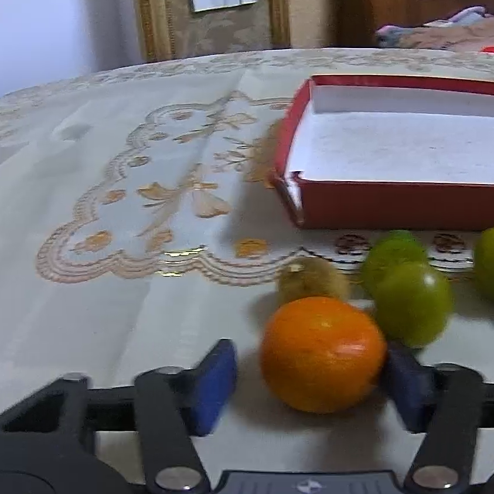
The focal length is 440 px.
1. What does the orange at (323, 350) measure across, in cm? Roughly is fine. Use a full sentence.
A grasp on the orange at (323, 350) requires a jaw opening of about 4 centimeters.
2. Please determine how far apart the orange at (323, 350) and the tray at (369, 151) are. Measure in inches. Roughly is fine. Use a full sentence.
The real-world distance between the orange at (323, 350) and the tray at (369, 151) is approximately 8 inches.
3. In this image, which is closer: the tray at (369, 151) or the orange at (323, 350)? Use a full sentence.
Of the tray at (369, 151) and the orange at (323, 350), the one in front from the camera's view is the orange.
